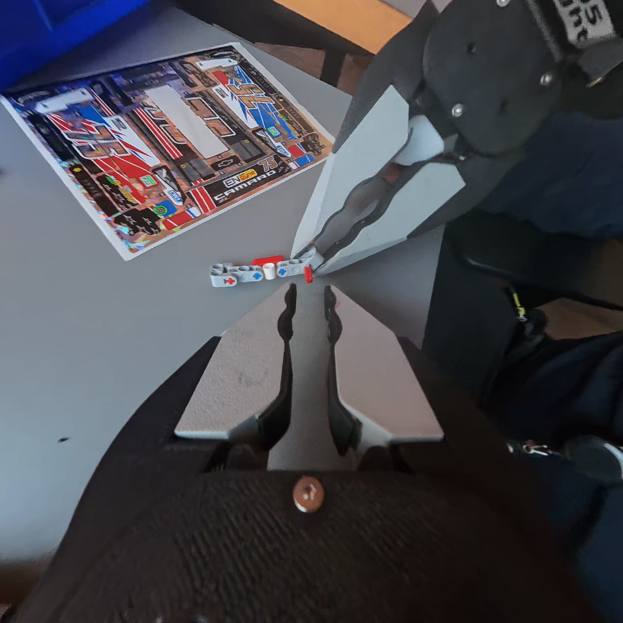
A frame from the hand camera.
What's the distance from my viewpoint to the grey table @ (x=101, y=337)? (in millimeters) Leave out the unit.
145
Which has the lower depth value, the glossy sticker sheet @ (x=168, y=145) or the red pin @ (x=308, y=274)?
red pin
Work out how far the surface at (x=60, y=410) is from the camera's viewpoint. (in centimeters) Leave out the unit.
13.0
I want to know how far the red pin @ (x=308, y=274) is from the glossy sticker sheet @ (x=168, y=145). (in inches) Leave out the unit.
6.0
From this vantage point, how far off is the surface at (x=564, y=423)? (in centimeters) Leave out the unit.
20.2
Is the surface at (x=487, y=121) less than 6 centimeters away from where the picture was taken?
No
